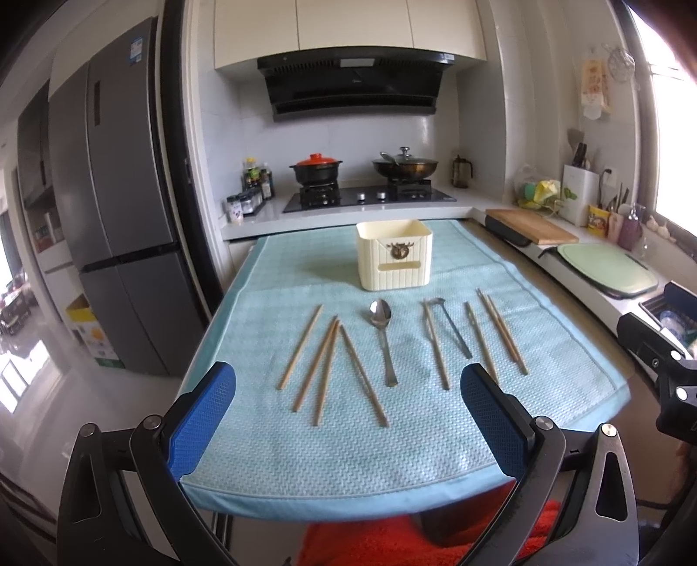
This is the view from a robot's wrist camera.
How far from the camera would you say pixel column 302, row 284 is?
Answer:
Somewhere near 668 mm.
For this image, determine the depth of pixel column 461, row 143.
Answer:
That's 1346 mm.
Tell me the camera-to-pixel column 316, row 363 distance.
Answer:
I'd estimate 433 mm.
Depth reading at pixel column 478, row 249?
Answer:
The depth is 783 mm.
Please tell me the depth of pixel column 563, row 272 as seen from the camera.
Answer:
Close to 523 mm.
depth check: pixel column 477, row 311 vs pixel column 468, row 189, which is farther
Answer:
Pixel column 468, row 189 is the farther one.
